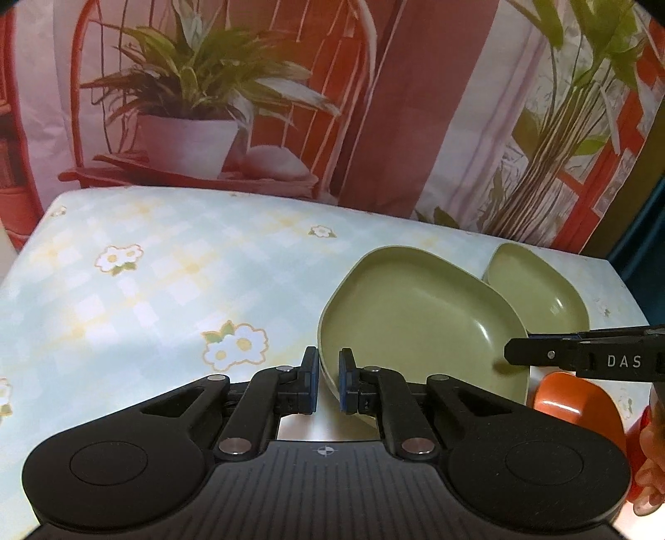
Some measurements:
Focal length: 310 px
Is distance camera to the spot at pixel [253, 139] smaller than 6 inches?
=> No.
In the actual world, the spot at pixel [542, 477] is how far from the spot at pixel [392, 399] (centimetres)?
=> 4.8 centimetres.
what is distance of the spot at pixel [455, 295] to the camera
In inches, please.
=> 9.0 inches.
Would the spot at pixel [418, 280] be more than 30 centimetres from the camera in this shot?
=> No.
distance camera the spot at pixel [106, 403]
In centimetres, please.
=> 15.1 centimetres.
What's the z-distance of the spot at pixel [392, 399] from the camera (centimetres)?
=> 8.2 centimetres.
